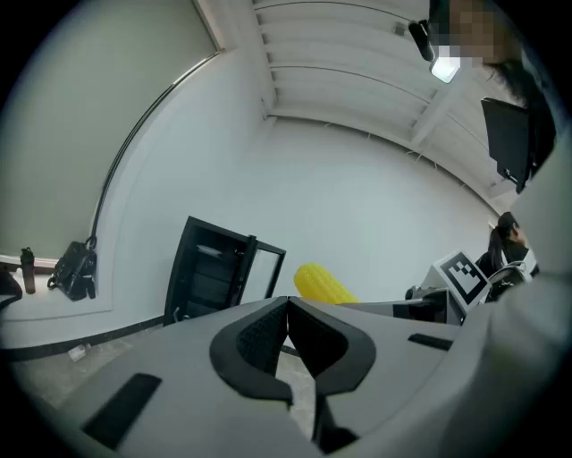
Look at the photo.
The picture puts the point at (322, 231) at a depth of 1.24 meters.
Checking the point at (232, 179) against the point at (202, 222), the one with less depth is the point at (202, 222).
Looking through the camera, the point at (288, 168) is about 1.40 meters away.
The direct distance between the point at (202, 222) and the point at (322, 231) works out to 0.98 meters.
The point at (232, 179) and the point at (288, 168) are 0.62 meters apart.
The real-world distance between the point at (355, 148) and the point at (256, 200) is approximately 1.30 meters.
